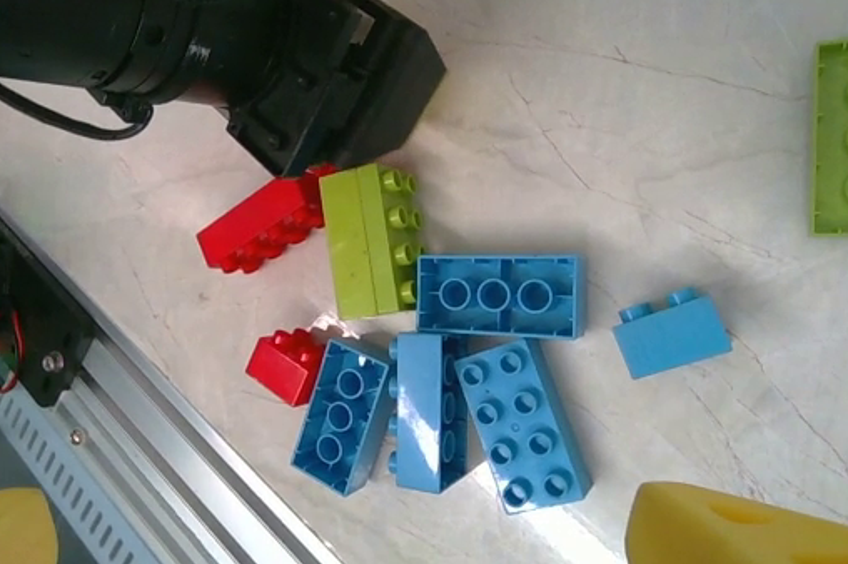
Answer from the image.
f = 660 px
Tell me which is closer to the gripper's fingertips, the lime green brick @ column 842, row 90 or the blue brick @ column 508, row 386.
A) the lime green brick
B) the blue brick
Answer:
B) the blue brick
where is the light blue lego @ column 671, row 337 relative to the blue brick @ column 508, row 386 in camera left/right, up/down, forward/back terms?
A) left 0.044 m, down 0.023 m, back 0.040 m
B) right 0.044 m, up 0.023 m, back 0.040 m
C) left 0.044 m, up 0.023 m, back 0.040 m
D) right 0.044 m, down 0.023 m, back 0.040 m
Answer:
B) right 0.044 m, up 0.023 m, back 0.040 m
